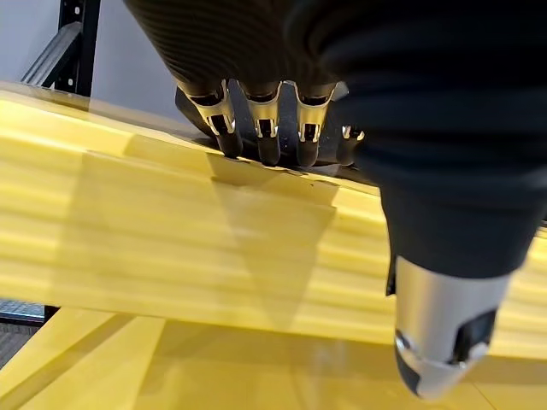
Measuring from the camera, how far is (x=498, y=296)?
6.7cm

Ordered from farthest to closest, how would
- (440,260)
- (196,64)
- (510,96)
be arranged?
1. (196,64)
2. (440,260)
3. (510,96)

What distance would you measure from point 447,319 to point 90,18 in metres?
0.706

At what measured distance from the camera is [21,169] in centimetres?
11.2

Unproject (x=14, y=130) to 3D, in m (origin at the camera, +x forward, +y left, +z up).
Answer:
(0.109, 0.109, 0.037)

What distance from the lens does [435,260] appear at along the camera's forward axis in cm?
6.4

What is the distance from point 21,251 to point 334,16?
0.153 metres

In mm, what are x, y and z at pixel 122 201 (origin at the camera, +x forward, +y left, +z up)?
(121, 71, 9)

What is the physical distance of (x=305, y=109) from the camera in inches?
5.18

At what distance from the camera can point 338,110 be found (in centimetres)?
6.5

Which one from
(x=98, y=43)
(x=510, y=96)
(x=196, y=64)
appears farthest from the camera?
(x=98, y=43)

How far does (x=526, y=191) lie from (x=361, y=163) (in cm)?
3.1

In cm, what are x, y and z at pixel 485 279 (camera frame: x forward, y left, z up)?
(6.3, -4.8, -1.4)

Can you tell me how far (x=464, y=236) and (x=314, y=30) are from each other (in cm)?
5.4

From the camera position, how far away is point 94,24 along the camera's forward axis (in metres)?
0.499

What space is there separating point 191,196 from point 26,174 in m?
0.068

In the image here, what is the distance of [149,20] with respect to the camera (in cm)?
6.8

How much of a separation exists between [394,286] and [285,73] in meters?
0.072

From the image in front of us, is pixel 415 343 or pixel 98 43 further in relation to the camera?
pixel 98 43

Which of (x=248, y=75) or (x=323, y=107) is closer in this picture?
(x=248, y=75)

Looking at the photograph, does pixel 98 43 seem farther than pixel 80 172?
Yes

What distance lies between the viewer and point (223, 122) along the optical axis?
0.129 metres

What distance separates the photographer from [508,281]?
0.213 ft
